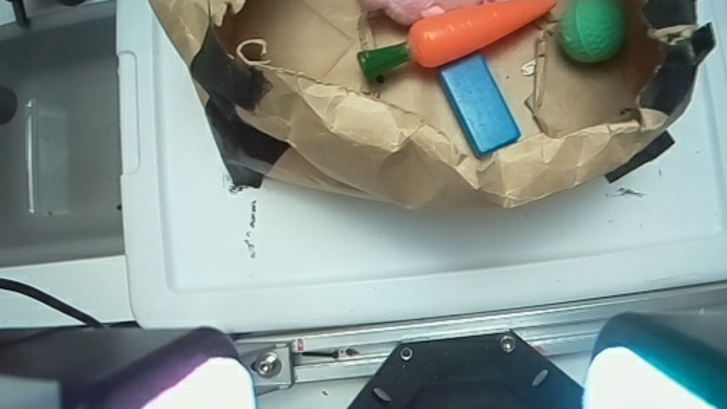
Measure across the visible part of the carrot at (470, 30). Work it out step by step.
Physical size ≈ 12.3 cm
Endpoints: (361, 62), (551, 8)
Size in the image = √((551 - 361)² + (62 - 8)²) = 198 px
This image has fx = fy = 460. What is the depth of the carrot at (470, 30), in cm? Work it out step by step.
Depth = focal length · physical size / size in the image = 460 · 12.3 / 198 = 28.6 cm
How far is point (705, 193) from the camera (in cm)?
28.7
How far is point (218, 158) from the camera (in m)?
0.291
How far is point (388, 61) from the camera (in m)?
0.273
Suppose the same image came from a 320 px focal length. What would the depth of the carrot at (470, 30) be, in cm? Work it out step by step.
Depth = focal length · physical size / size in the image = 320 · 12.3 / 198 = 19.9 cm
